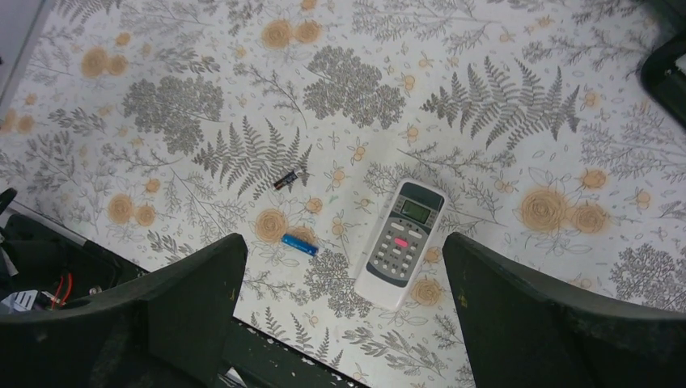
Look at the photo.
Prompt: In this image, how far are the gripper's fingertips from the blue battery?
Response: 248mm.

Prompt: Under 490mm from my fingertips to the remote control?
Response: Yes.

